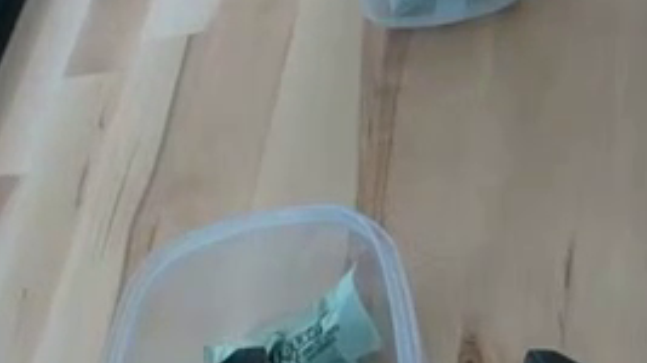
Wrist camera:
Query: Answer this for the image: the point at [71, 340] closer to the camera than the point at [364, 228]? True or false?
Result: false
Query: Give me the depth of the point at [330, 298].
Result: 236 mm
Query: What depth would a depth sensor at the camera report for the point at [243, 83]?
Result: 338 mm
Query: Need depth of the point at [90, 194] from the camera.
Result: 345 mm
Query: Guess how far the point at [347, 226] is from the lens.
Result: 276 mm
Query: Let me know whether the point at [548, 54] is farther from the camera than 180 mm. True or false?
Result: true
